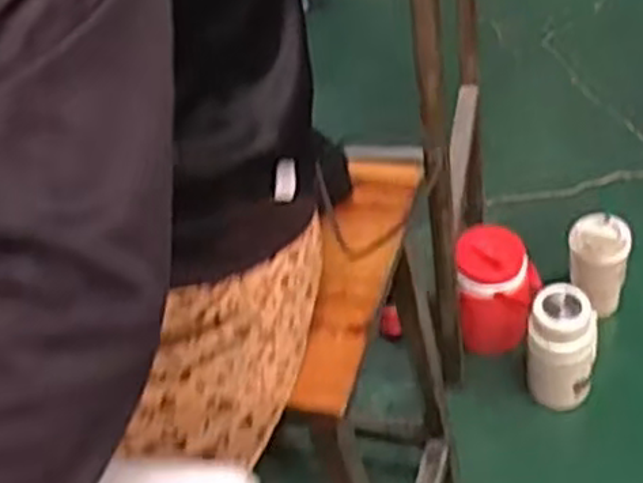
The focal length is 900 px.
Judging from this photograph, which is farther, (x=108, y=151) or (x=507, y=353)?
(x=507, y=353)

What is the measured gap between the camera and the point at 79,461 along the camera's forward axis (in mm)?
435

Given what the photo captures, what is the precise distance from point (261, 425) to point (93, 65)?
0.38 m

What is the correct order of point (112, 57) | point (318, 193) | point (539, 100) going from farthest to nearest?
point (539, 100) → point (318, 193) → point (112, 57)

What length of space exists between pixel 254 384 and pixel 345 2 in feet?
4.85

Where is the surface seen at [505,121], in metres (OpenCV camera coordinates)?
(0.395, -0.258, 1.895)

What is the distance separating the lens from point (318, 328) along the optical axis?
2.593ft

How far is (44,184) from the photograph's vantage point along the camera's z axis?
416mm

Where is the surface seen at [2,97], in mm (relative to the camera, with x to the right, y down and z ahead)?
(-140, -64, 405)

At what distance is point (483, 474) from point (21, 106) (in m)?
1.06

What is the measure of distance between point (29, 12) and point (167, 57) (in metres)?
0.08

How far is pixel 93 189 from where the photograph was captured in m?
0.43

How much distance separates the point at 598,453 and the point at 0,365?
3.611 feet

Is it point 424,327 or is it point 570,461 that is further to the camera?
point 570,461

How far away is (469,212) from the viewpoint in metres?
1.56

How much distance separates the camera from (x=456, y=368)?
1396mm

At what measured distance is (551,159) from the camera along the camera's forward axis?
1.84 meters

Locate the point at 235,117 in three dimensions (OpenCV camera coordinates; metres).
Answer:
(-0.058, -0.084, 0.613)

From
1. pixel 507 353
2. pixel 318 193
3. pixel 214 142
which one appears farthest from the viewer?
pixel 507 353

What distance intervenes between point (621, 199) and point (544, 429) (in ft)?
1.49

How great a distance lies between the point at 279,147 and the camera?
64.2 centimetres

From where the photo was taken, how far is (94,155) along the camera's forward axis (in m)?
0.43

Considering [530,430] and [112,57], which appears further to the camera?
[530,430]
